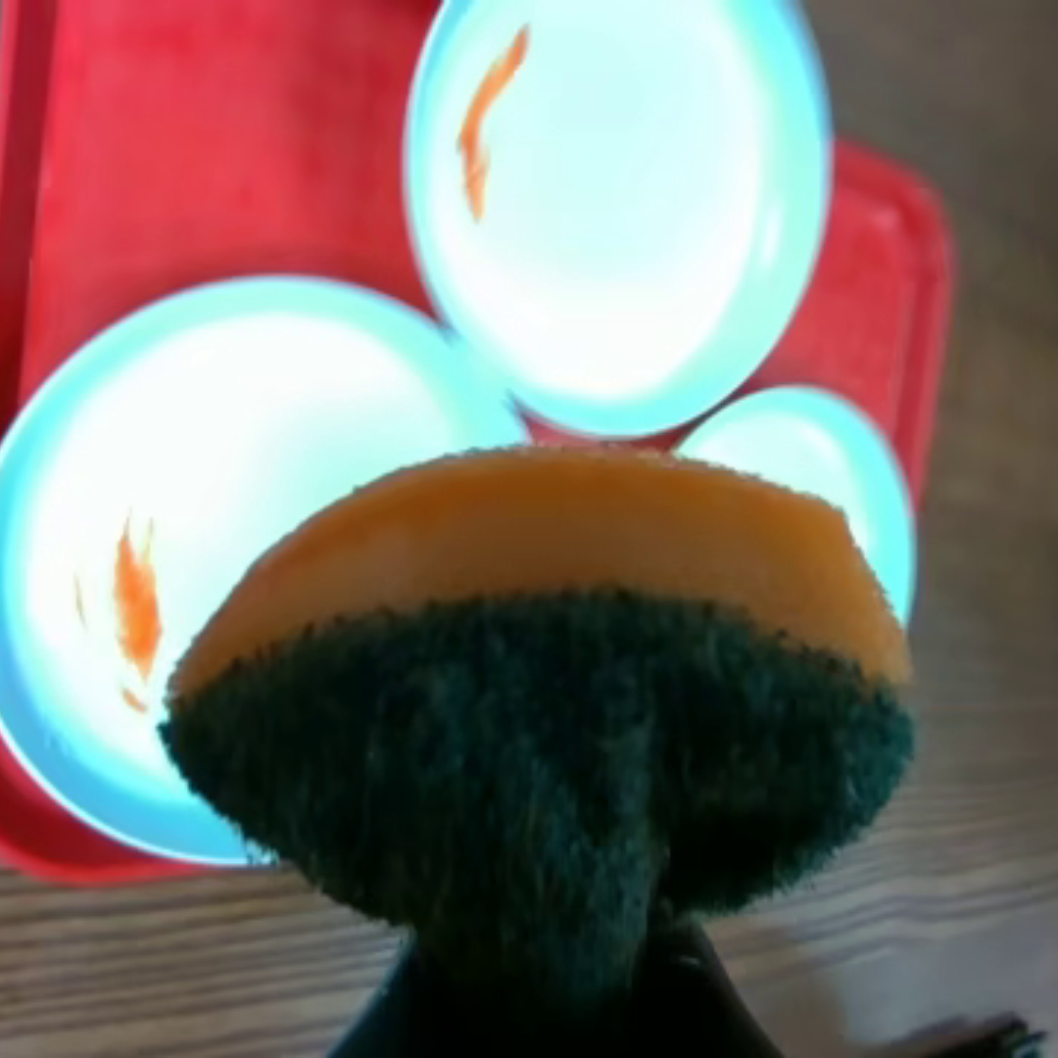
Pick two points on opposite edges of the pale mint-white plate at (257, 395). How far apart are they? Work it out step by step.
Physical size: about 17.7 cm
Edges: (46, 790), (358, 288)
Size in pixels = sqrt((358 - 46)^2 + (790 - 288)^2) = 591 px
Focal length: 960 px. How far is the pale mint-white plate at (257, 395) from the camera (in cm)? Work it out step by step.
Depth = focal length * physical size / size in pixels = 960 * 17.7 / 591 = 28.8 cm
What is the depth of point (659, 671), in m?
0.062
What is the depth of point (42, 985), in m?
0.295
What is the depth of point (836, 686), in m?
0.064
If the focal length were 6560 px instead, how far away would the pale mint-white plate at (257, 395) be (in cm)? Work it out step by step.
Depth = focal length * physical size / size in pixels = 6560 * 17.7 / 591 = 196.5 cm
